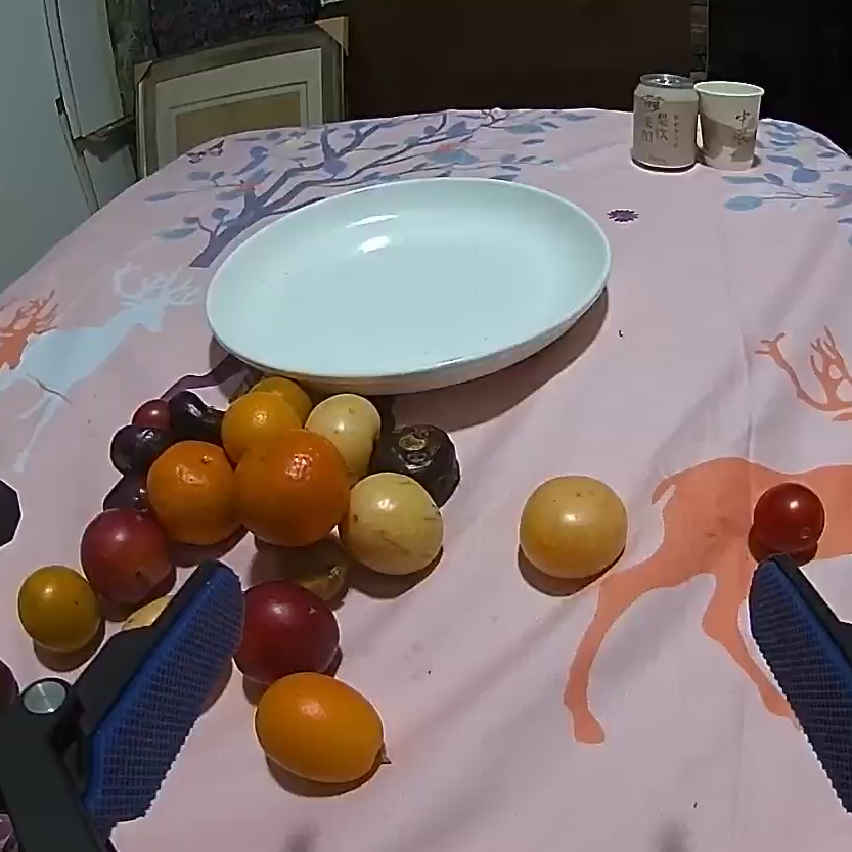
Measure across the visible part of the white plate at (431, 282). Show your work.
Real size ≈ 24.9 cm
Endpoints: (208, 315), (610, 257)
Size in pixels = √((610 − 208)² + (315 − 257)²) = 406 px
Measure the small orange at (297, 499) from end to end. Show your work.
Real size ≈ 4.0 cm
Endpoints: (264, 444), (321, 538)
Size in pixels = √((321 − 264)² + (538 − 444)²) = 110 px
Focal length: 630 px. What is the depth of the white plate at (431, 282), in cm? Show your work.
Depth = focal length × real size / size in pixels = 630 × 24.9 / 406 = 38.6 cm
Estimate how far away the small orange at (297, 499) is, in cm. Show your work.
Depth = focal length × real size / size in pixels = 630 × 4.0 / 110 = 22.9 cm
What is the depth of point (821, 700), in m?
0.075
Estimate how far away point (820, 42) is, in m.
1.112
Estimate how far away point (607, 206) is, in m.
0.519
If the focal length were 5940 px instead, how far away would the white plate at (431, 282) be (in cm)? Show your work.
Depth = focal length × real size / size in pixels = 5940 × 24.9 / 406 = 364.3 cm
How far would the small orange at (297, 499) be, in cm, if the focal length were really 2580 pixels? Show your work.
Depth = focal length × real size / size in pixels = 2580 × 4.0 / 110 = 93.8 cm
